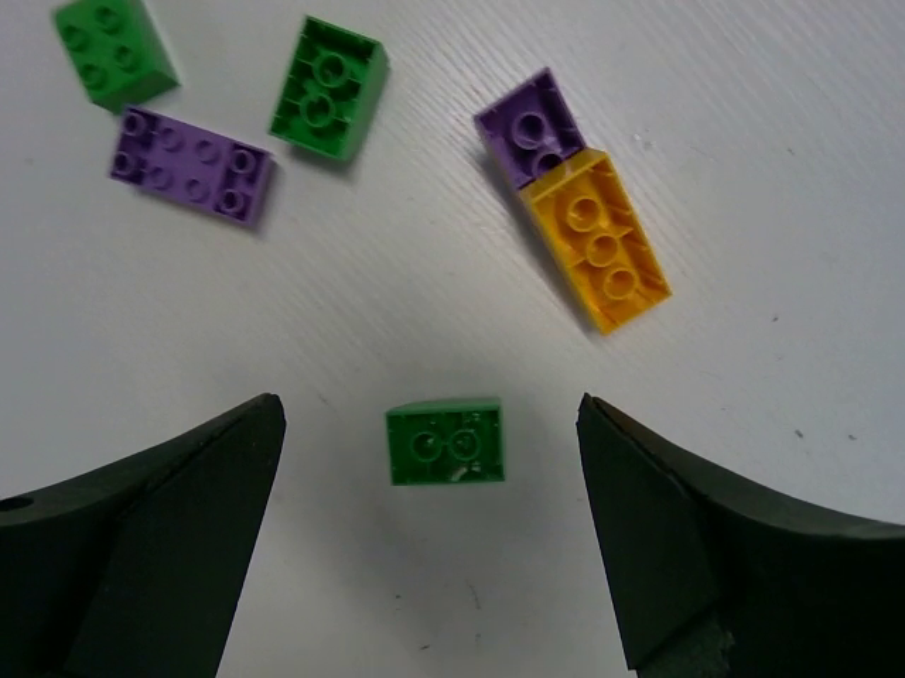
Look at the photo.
To help a person at the camera spot the purple lego located at (177, 161), should I tell them it's right or left of the green lego located at (444, 441)? Answer: Left
To guide a person at the camera from the orange-yellow lego located at (580, 205) to the green lego located at (444, 441), do I say go left or right? Answer: Left
Which answer, left or right, is the true side of the gripper where the orange-yellow lego located at (580, 205) sits in the camera view? Answer: Right
Using only one horizontal arrow key, which one, left or right, walks a crosshair from the green brick located at (337, 69) onto the purple lego located at (177, 161)? Answer: Left
